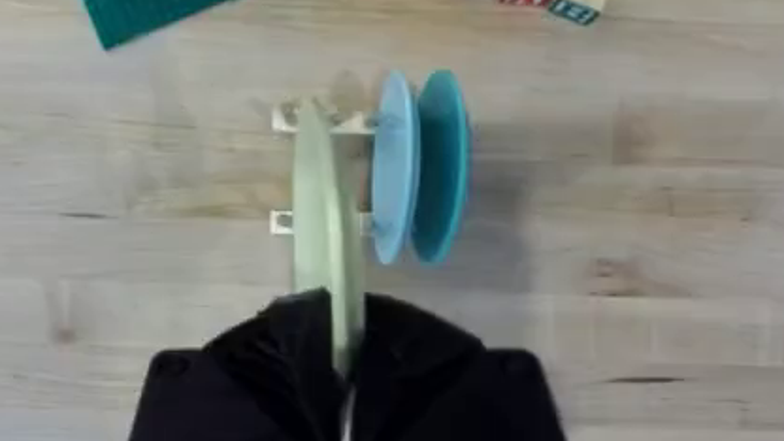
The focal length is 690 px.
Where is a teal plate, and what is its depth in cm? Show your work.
Location: (441, 164)
Edge pixels: (437, 261), (448, 71)
Size in pixels = √((448 - 437)² + (261 - 71)²) = 190 px
True size ≈ 10.5 cm
Distance from the camera = focal length · true size / size in pixels = 690 · 10.5 / 190 = 38.1 cm
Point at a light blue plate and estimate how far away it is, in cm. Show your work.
Location: (396, 164)
Edge pixels: (395, 72), (395, 259)
Size in pixels = 259 - 72 = 187 px
True size ≈ 10.8 cm
Distance from the camera = focal length · true size / size in pixels = 690 · 10.8 / 187 = 39.9 cm
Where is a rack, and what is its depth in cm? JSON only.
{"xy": [355, 125], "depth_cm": 45.4}
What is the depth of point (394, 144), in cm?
39.5
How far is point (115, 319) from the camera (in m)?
0.48
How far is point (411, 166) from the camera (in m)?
0.36
